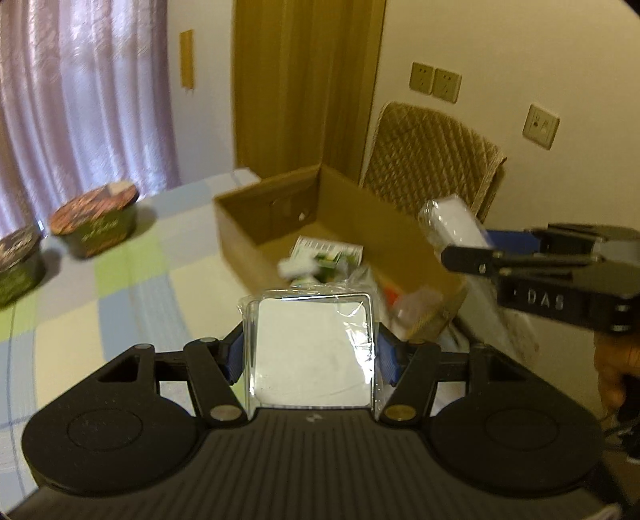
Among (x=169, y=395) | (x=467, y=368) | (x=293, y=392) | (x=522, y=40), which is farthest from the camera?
(x=522, y=40)

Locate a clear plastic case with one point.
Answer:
[312, 344]

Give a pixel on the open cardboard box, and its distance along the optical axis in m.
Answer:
(256, 224), 0.504 m

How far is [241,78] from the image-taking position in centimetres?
52.7

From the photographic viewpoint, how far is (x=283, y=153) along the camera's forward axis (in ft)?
2.38

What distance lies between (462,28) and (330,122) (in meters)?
0.47

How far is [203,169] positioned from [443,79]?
34.08 inches

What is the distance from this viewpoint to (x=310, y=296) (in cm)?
12.9

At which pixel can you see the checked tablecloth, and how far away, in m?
(120,288), 0.435 m

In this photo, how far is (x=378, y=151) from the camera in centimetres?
83.0

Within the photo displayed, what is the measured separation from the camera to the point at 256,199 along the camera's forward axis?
1.552ft

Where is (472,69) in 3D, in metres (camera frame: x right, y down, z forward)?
(0.401, -0.479, 0.574)

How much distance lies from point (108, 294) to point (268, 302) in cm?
44.9

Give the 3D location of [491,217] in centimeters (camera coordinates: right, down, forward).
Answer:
(49.5, -11.1, 73.3)

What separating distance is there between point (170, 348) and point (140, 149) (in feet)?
4.16

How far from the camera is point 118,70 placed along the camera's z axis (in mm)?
915

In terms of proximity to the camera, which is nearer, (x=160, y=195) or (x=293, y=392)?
(x=293, y=392)

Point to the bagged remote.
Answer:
[452,224]

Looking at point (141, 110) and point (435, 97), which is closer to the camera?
point (435, 97)

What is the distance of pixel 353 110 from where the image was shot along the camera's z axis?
0.78 meters

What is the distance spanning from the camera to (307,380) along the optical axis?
0.364ft
